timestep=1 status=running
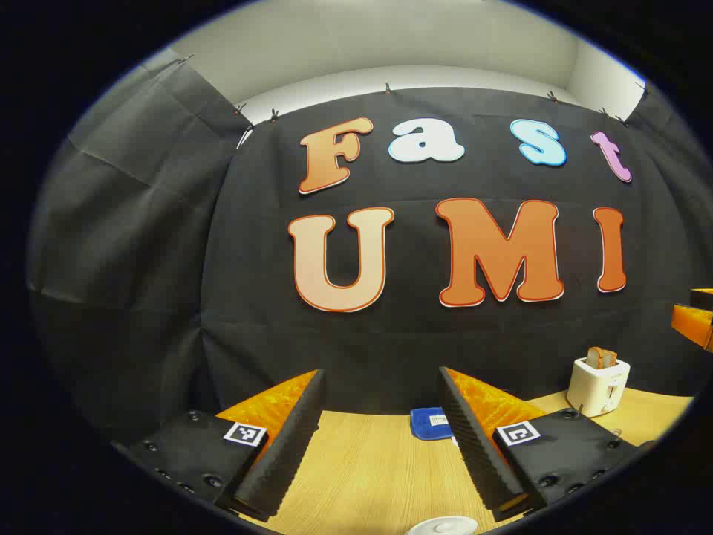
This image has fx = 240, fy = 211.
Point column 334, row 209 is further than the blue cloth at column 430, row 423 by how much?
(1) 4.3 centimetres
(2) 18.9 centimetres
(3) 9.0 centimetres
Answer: 2
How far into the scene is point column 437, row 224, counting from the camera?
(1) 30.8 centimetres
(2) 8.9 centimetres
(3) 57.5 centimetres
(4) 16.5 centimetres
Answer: 3
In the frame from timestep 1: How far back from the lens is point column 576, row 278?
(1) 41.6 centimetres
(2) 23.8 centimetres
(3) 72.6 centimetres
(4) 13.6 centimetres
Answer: 1
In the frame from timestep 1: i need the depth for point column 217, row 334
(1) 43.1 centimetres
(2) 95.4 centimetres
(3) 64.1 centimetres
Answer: 3
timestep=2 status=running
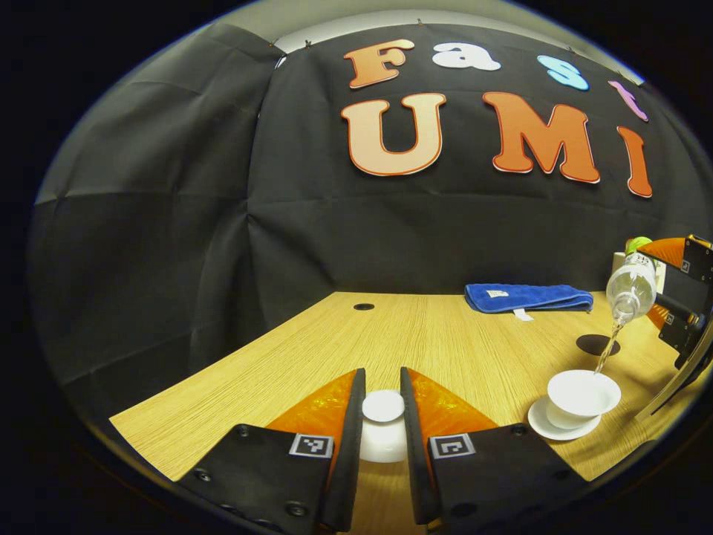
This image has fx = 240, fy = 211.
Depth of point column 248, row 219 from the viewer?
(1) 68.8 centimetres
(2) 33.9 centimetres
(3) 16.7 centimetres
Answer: 1
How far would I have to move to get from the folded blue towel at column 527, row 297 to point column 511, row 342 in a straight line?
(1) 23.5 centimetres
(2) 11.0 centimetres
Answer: 1
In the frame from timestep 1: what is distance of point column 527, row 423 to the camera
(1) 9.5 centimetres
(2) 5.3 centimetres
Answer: 2
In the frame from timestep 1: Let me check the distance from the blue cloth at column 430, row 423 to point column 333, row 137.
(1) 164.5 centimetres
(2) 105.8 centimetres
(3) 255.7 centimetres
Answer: 2
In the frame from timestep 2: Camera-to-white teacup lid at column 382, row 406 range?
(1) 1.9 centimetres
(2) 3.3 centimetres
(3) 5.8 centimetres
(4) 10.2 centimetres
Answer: 4
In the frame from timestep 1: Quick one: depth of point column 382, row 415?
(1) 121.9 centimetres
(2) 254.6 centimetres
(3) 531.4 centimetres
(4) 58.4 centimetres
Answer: 4
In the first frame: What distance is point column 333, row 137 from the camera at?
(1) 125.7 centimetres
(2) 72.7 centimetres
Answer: 2
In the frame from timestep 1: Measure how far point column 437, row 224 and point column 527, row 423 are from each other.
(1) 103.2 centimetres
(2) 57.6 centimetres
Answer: 2
